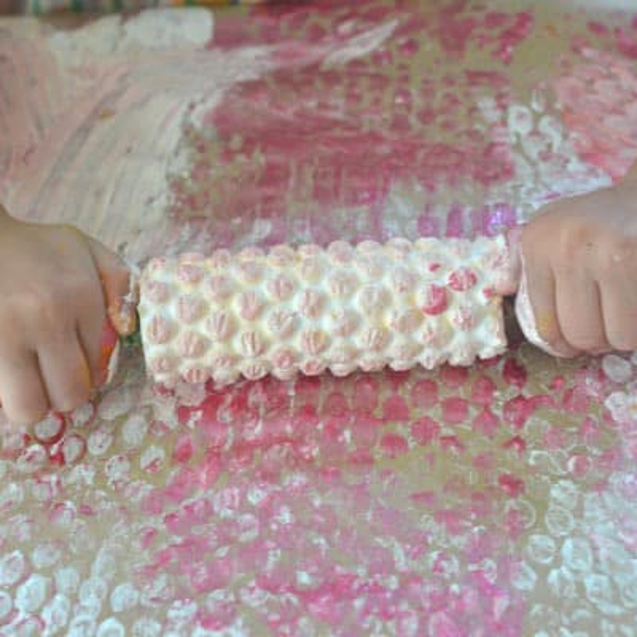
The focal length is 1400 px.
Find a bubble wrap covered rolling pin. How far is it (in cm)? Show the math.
Location: (324, 308)
Edges: (139, 324), (508, 285)
Size in pixels = √((508 − 139)² + (324 − 285)²) = 371 px
Actual size ≈ 13.5 cm
Distance from the camera = focal length × actual size / size in pixels = 1400 × 13.5 / 371 = 50.9 cm
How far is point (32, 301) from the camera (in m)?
0.499
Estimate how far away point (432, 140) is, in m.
0.607
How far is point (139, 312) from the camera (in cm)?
51.3
